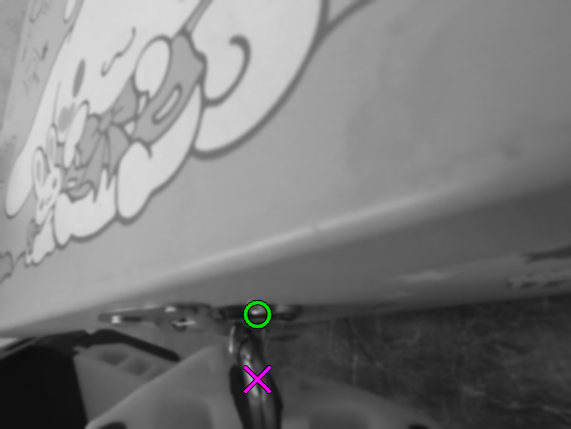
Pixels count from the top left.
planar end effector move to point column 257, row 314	Left: 0 inches, up: 1 inch.
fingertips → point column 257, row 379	1 inch.
